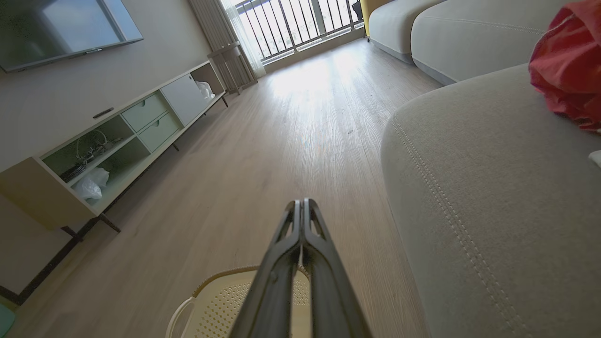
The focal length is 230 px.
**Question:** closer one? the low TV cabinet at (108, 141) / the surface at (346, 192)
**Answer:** That's the surface at (346, 192).

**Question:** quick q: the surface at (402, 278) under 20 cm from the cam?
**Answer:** no

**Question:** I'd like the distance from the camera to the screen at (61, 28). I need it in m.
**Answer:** 1.361 m.

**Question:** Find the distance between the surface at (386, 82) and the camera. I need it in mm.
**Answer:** Close to 1507 mm.

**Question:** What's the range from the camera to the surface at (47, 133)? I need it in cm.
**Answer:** Close to 124.7 cm.

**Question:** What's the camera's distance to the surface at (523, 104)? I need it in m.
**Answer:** About 0.297 m.

